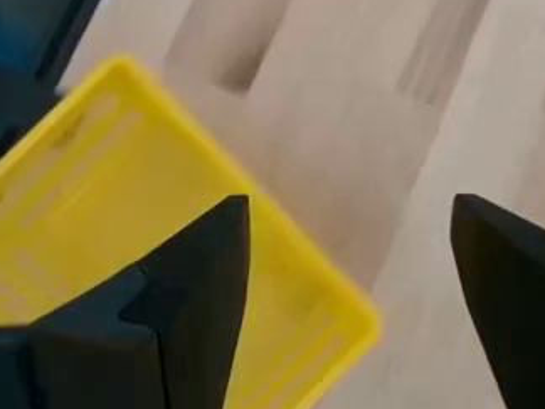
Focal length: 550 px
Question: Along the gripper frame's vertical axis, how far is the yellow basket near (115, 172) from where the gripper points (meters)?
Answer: The gripper should go 0.061 meters down.

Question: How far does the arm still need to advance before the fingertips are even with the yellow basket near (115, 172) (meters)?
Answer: Roughly 0.148 meters ahead of the tips.

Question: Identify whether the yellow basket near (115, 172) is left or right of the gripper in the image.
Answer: My answer: left.

